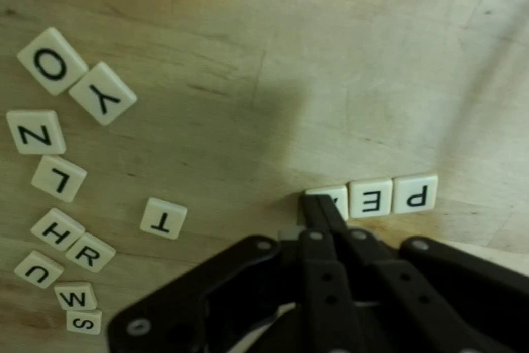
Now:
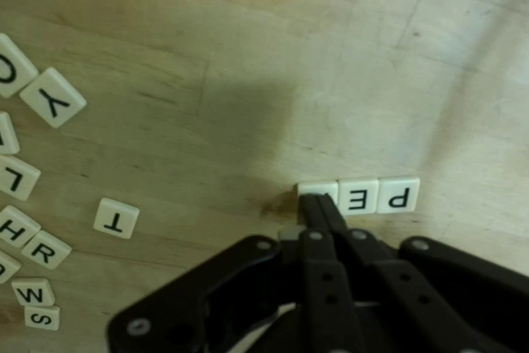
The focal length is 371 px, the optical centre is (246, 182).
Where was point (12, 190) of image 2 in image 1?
[58, 191]
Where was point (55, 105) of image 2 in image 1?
[106, 101]
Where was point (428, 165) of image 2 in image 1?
[492, 153]
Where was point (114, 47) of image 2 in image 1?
[167, 38]
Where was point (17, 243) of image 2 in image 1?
[62, 246]
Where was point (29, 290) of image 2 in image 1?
[72, 294]
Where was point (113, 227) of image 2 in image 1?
[160, 228]
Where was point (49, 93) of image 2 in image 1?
[99, 89]
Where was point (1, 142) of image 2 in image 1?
[48, 142]
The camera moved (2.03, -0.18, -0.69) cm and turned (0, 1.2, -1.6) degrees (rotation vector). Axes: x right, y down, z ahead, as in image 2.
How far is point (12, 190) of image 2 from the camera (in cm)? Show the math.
Same point in image 1: (58, 191)
Lens distortion: small
Corrected for the turn = (58, 191) rotated by (0, -1.2, 1.6) degrees = (48, 186)
Disparity in x = 48 - 12 = 36 px
Pixels from centre = 48 - 246 = -198 px
Depth = (focal length * move right - pixels from centre * move ahead) / disparity = (371 * 2.03 - (-198) * (-0.69)) / 36 = (753.13 - 136.62) / 36 = 616.51 / 36 = 17.1 cm
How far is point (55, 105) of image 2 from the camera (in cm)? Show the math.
Same point in image 1: (106, 101)
Lens distortion: small
Corrected for the turn = (106, 101) rotated by (0, -1.2, 1.6) degrees = (99, 96)
Disparity in x = 99 - 55 = 44 px
Pixels from centre = 99 - 246 = -147 px
Depth = (focal length * move right - pixels from centre * move ahead) / disparity = (371 * 2.03 - (-147) * (-0.69)) / 44 = (753.13 - 101.43) / 44 = 651.7 / 44 = 14.8 cm
